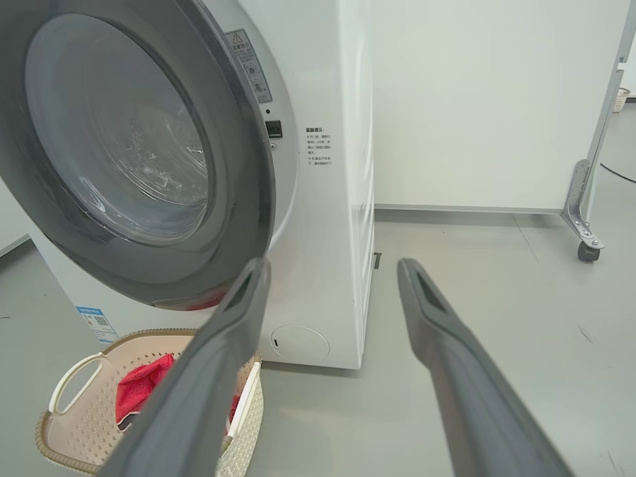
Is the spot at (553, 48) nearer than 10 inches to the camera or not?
no
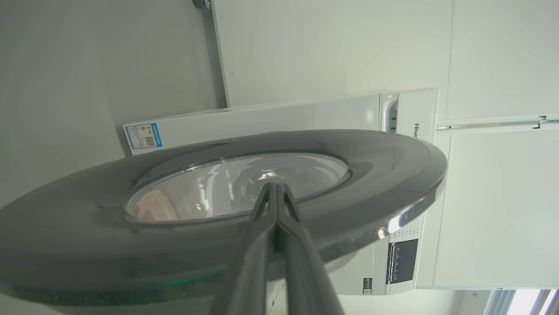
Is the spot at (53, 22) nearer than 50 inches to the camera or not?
yes
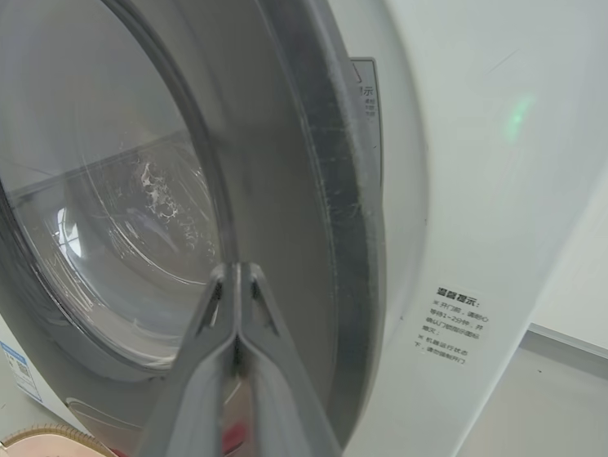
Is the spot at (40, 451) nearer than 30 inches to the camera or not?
yes
